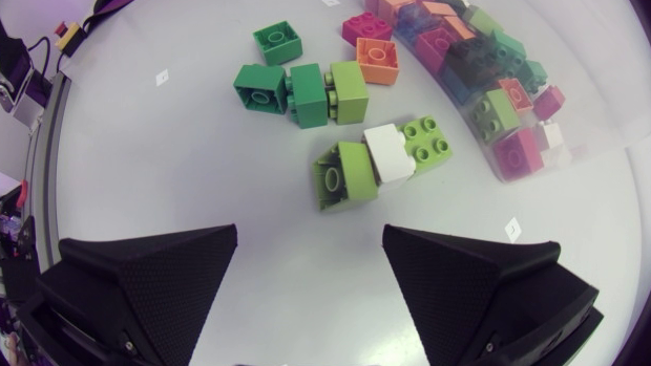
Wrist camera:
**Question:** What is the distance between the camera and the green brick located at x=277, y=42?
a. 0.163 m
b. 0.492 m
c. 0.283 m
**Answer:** a

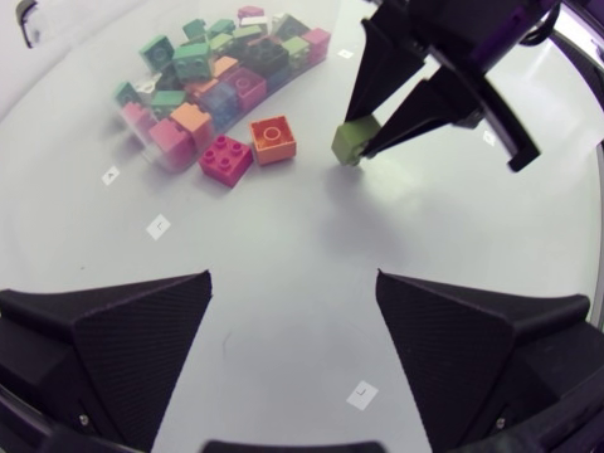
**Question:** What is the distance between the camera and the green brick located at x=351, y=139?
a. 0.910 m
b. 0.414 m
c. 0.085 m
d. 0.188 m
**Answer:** d

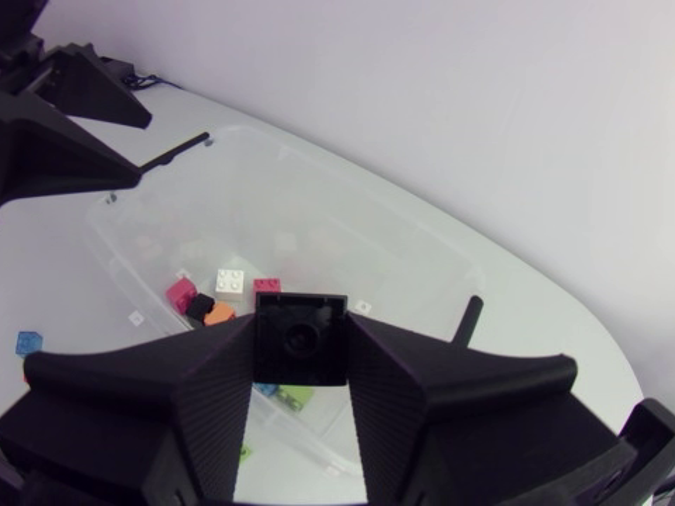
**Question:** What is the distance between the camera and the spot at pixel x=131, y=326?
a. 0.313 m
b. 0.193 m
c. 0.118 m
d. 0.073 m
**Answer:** a

